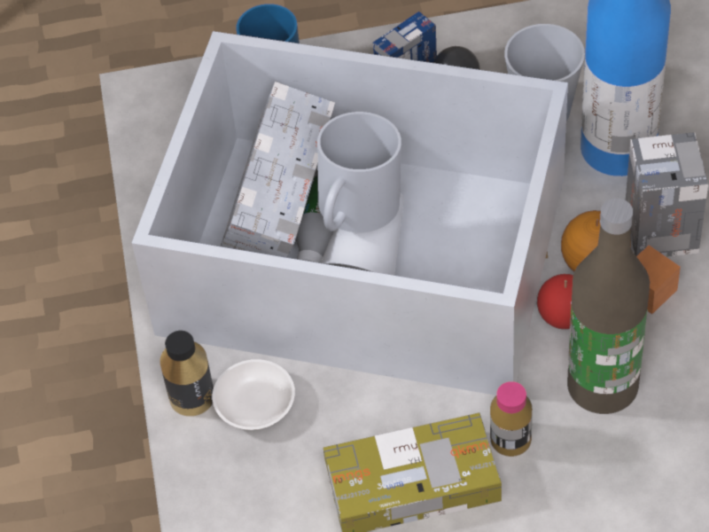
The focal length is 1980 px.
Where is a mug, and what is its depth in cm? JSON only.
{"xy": [359, 189], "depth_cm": 205.3}
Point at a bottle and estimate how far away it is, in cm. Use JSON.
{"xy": [510, 419], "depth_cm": 200.4}
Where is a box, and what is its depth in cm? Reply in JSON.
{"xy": [666, 193], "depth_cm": 210.2}
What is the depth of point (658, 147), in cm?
212.8
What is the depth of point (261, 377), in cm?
212.3
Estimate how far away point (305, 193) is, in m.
2.135
